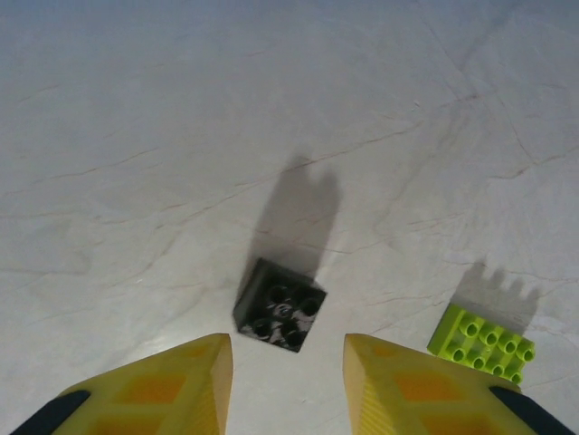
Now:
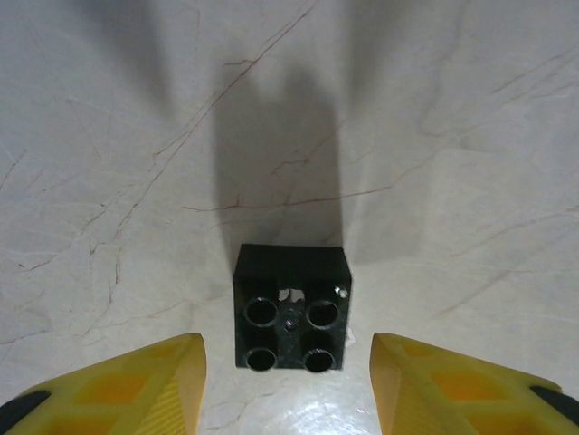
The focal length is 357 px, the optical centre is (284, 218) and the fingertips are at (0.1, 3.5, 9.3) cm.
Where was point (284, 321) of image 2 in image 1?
[282, 308]
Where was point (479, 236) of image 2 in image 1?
[382, 298]
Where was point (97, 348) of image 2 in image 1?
[114, 301]
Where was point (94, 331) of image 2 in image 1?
[120, 286]
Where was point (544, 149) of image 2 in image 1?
[422, 260]
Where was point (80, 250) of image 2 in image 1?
[150, 222]
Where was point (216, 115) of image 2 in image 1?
[280, 179]
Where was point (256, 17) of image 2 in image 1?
[324, 142]
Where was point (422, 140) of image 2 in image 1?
[373, 234]
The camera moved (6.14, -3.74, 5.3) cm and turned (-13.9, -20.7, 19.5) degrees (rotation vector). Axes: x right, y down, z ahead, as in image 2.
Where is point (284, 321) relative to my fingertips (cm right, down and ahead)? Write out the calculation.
In image 1: (282, 308)
Lens distortion: small
Corrected for the turn = (282, 308) rotated by (13.9, 20.7, -19.5) degrees = (430, 196)
Disparity in x = 430 - 284 = 146 px
Pixels from centre = 430 - 284 = 146 px
Depth = (focal length * move right - pixels from centre * move ahead) / disparity = (357 * 6.14 - 146 * 5.3) / 146 = (2191.98 - 773.8) / 146 = 1418.18 / 146 = 9.7 cm
Right of the camera = (x - centre x) * depth / focal length = (284 - 284) * 9.7 / 357 = 0.0 cm
Down from the camera = (y - centre y) * depth / focal length = (321 - 218) * 9.7 / 357 = 2.8 cm
Offset = (right, down, depth) - fingertips = (0.0, 2.8, 9.7) - (0.1, 3.5, 9.3) = (-0.1, -0.7, 0.4) cm
Between the fingers? maybe
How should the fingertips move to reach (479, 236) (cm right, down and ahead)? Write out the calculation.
In image 1: (382, 298)
Lens distortion: small
Corrected for the turn = (382, 298) rotated by (13.9, 20.7, -19.5) degrees = (550, 149)
Disparity in y = 149 - 236 = -87 px
Pixels from centre = 149 - 218 = -69 px
Depth = (focal length * move down - pixels from centre * move ahead) / disparity = (357 * (-3.74) - (-69) * 5.3) / (-87) = (-1335.18 - (-365.7)) / (-87) = -969.48 / (-87) = 11.1 cm
Right of the camera = (x - centre x) * depth / focal length = (479 - 284) * 11.1 / 357 = 6.1 cm
Down from the camera = (y - centre y) * depth / focal length = (236 - 218) * 11.1 / 357 = 0.6 cm
Offset = (right, down, depth) - fingertips = (6.1, 0.6, 11.1) - (0.1, 3.5, 9.3) = (6.0, -2.9, 1.8) cm
Between the fingers? no
